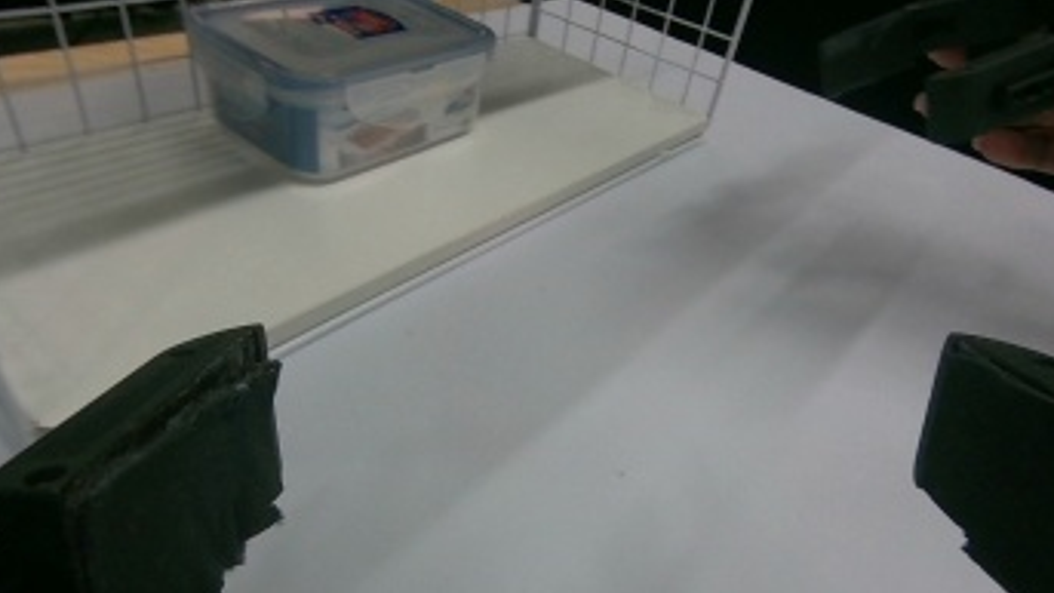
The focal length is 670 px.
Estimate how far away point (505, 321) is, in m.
0.272
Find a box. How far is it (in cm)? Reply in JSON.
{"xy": [339, 75], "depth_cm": 26.8}
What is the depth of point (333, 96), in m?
0.269
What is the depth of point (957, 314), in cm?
33.0
